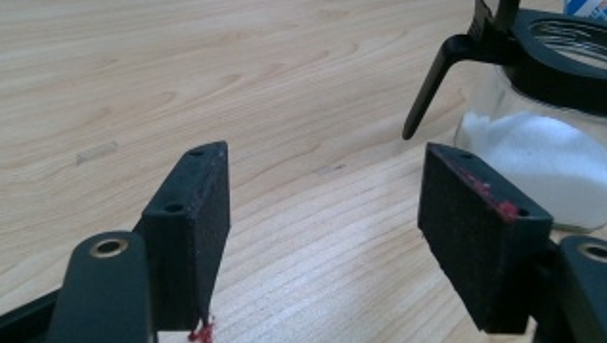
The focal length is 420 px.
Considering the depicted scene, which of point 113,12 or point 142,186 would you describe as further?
point 113,12

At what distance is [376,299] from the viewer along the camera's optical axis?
171 mm

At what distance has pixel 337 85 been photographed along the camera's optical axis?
29.9 centimetres

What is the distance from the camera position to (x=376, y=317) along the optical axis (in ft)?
0.542

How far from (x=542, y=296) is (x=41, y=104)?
0.272 m

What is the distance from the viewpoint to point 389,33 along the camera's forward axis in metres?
0.382

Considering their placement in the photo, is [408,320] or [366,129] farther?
[366,129]

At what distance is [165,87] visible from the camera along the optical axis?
27.4 centimetres

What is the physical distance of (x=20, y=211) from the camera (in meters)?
0.183

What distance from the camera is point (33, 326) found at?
0.062m

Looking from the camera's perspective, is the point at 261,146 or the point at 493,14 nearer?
the point at 493,14

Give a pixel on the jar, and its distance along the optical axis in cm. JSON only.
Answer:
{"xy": [565, 146], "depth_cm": 18.3}

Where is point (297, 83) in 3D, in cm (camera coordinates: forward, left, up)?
(29.5, 0.4, 6.3)

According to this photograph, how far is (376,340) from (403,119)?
0.155 meters

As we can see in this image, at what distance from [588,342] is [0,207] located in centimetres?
21.7

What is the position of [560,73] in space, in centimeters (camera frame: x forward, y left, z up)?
(16.0, -9.8, 3.7)

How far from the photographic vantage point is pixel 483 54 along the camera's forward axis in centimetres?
18.2

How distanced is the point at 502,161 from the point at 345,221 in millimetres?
79
